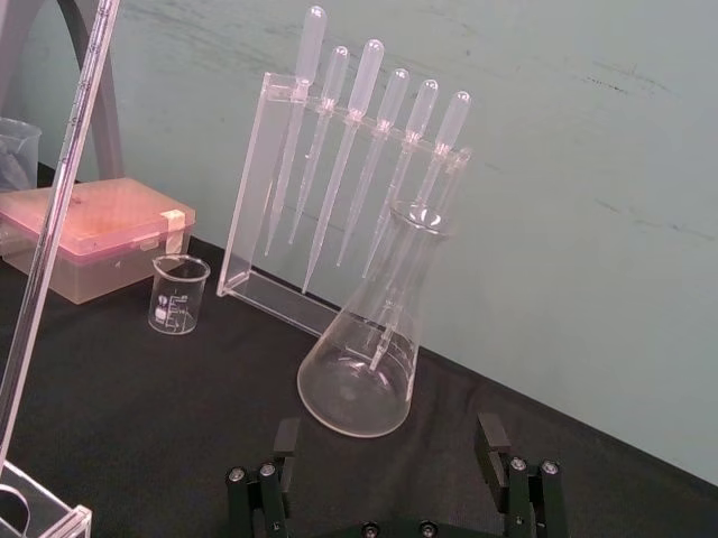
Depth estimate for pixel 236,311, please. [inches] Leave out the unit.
15.0

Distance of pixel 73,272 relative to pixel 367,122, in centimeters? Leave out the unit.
23.9

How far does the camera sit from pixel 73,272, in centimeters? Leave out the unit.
31.3

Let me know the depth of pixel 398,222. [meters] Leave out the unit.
0.262

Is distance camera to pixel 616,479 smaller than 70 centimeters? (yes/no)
yes

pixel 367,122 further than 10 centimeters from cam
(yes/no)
yes

